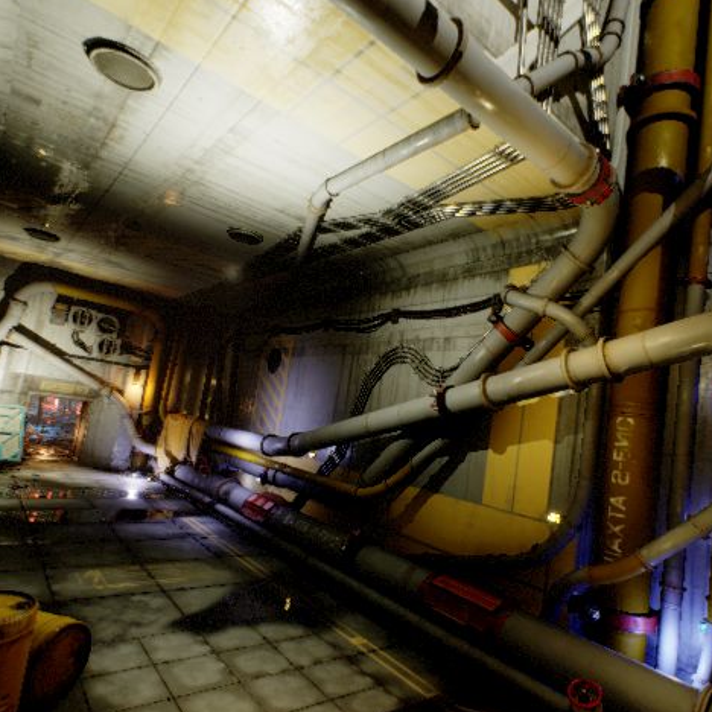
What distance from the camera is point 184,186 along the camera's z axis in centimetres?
978

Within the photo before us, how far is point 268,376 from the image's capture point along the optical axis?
54.2 ft

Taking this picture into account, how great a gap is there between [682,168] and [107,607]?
10652 millimetres

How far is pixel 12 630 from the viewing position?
13.0 feet

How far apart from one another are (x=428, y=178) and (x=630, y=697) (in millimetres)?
7473

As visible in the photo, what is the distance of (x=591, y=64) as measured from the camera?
21.9ft

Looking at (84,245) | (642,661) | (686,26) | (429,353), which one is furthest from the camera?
(84,245)

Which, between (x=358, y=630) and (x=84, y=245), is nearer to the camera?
(x=358, y=630)

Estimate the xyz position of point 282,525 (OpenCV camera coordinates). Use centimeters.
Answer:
(-173, 406, 1157)

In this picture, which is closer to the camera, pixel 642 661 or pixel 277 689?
pixel 277 689

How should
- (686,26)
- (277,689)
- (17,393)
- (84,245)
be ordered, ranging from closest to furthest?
1. (277,689)
2. (686,26)
3. (84,245)
4. (17,393)

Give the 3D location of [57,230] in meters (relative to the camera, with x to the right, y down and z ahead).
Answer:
(-8.12, -3.40, 14.02)

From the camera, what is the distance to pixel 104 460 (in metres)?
19.5

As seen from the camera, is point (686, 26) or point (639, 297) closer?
point (639, 297)

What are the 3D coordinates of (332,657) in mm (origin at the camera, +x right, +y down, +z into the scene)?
(-301, 4024, 6332)

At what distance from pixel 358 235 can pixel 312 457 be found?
242 inches

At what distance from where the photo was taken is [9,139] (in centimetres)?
908

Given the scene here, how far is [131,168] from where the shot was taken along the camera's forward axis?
9389mm

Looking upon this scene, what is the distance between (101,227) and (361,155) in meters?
8.63

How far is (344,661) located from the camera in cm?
629

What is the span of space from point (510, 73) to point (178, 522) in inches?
468

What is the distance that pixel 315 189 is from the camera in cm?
896

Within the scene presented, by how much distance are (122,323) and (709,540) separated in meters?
19.9
